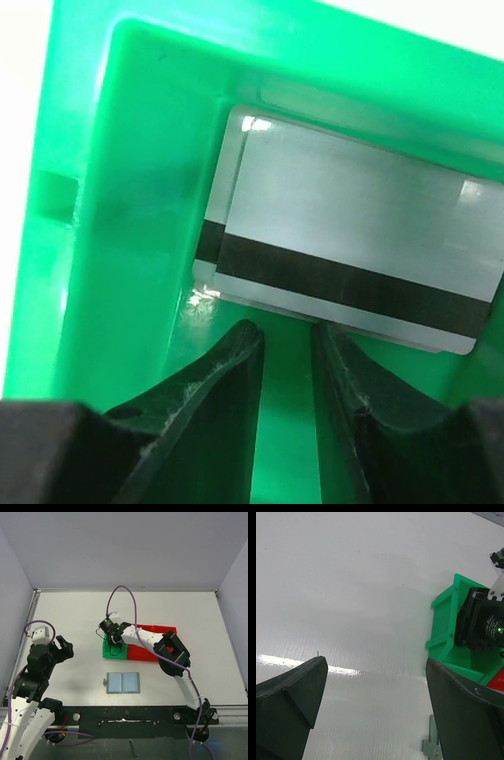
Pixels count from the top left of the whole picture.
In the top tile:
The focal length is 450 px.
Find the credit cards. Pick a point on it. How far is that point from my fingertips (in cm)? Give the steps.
Where the fingertips would meet: pixel (289, 333), depth: about 14.9 cm
Credit cards: pixel (373, 249), depth: about 13.7 cm
Forward = object depth - fingertip depth = 13.7 - 14.9 = -1.2 cm
Right of the fingertips: about 2.6 cm
Down from the fingertips: about -2.7 cm
Distance = sqrt(forward^2 + right^2 + down^2) = sqrt((-1.2)^2 + 2.6^2 + (-2.7)^2) = 3.9 cm
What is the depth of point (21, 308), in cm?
7.2
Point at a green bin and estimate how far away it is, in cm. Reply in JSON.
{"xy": [101, 175], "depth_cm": 7.2}
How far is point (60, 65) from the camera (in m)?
0.06
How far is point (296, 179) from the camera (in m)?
0.13
